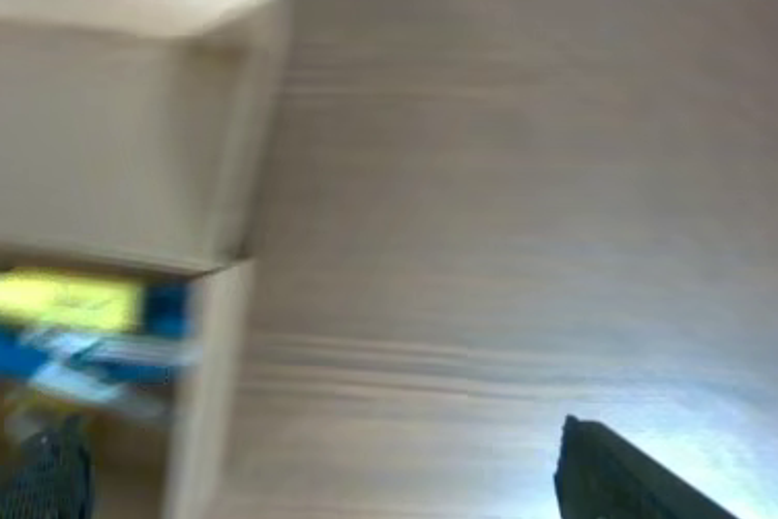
With respect to the gripper tips, the lateral displacement of the box near (19, 118) is 15.5 cm left.
